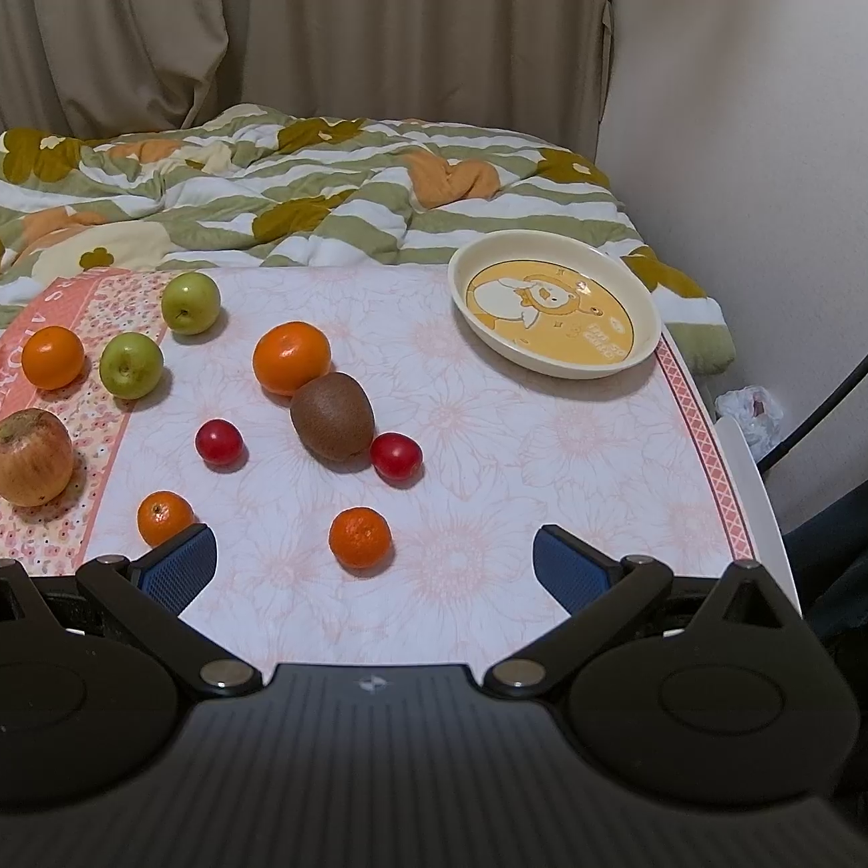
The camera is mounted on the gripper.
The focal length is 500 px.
<question>I'm about to grab the brown kiwi. How wide is it?</question>
<answer>approx. 52mm</answer>
<question>ok so the cream bowl and the big reddish apple, which one is further away from the camera in this shot</question>
<answer>the cream bowl</answer>
<question>distance from camera to the brown kiwi?</question>
<answer>approx. 324mm</answer>
<question>How far from the camera would you say the flowered tablecloth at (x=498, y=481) is?</question>
<answer>approx. 332mm</answer>
